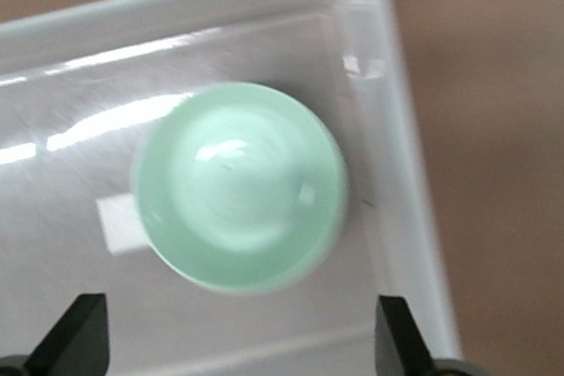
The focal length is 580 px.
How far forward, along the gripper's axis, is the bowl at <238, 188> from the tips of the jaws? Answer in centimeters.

20.7 cm forward.

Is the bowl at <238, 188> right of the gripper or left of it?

Left, that's it.

